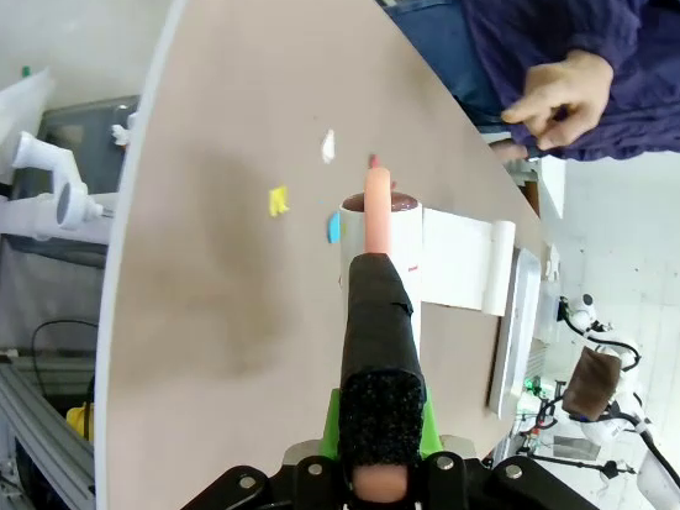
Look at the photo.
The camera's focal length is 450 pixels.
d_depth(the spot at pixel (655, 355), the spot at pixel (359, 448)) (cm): 294.3
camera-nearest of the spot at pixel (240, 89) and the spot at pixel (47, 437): spot at pixel (240, 89)
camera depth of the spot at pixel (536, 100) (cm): 39.8
